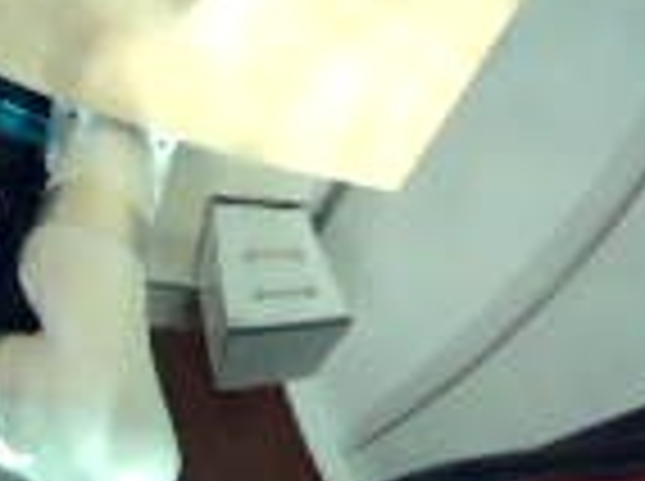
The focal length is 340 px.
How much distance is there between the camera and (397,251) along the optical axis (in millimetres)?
1135

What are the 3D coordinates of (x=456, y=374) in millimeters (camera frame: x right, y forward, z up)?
(343, 946, -397)

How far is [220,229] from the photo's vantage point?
1274 millimetres

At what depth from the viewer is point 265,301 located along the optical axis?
1.15 metres

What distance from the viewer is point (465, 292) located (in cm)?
91.2

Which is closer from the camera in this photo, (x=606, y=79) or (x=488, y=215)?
(x=606, y=79)

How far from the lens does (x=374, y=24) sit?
274mm

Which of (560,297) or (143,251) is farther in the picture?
(560,297)

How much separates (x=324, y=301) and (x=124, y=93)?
102.9 centimetres

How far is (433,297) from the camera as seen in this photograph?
3.316 ft

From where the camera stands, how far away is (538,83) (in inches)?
26.40

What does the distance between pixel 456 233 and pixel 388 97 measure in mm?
671

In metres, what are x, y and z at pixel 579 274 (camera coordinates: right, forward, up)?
(0.535, 0.642, -0.121)

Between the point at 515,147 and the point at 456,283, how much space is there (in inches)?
16.10

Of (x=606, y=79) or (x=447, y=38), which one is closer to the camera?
(x=447, y=38)

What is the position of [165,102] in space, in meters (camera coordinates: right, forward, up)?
(-0.147, 0.288, 0.111)

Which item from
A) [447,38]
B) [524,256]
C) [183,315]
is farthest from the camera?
[183,315]

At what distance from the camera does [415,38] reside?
295 millimetres

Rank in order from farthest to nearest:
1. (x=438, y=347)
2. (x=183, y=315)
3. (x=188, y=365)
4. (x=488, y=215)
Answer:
(x=183, y=315)
(x=188, y=365)
(x=438, y=347)
(x=488, y=215)

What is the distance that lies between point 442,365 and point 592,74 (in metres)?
0.88

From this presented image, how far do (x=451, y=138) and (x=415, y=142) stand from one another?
23.58 inches

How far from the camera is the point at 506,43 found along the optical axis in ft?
2.40

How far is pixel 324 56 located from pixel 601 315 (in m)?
0.75
